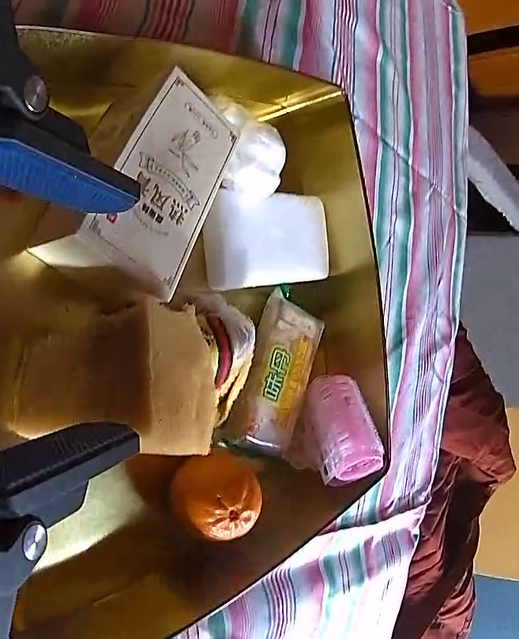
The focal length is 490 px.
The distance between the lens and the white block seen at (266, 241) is eleven inches.
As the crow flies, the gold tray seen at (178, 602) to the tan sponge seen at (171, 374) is six inches.
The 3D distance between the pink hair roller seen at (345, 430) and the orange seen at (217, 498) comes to four inches.
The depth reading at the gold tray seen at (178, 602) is nine inches.
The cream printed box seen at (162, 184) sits eight inches from the camera.
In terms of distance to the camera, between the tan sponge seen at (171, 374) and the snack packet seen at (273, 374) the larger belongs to the snack packet.
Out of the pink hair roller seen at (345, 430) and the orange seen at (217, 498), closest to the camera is the orange.
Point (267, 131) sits ten inches from the camera.
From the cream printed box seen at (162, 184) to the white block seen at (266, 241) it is four inches.
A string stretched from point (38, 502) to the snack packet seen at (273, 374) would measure nine inches.
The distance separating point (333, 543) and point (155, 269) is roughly twelve inches.
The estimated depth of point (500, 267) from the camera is thirty-eight inches.
